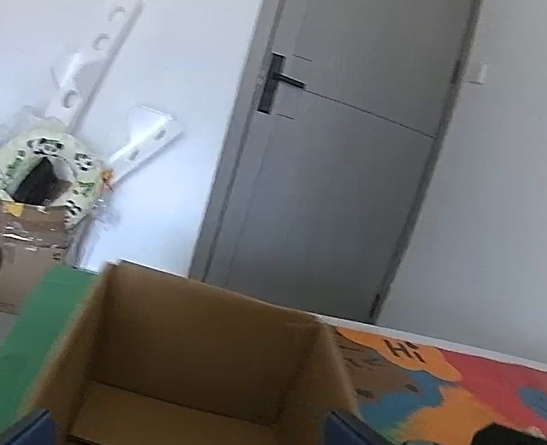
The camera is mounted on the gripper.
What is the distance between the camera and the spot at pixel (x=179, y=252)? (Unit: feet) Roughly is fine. 7 ft
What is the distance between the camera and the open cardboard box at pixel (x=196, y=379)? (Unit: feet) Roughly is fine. 1 ft
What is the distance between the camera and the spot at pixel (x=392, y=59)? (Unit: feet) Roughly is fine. 7 ft
